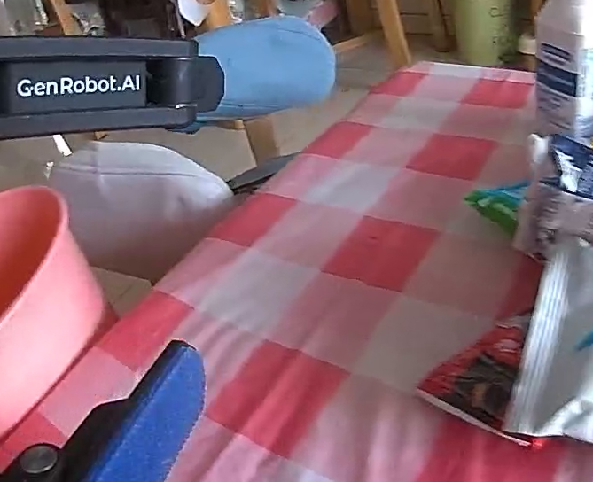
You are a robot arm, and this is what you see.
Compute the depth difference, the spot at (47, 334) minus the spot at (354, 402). roughly 0.051 m
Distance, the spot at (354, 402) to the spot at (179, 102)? roughly 0.183 m
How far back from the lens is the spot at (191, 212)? roughly 0.463 m
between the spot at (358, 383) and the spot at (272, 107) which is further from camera the spot at (272, 107)
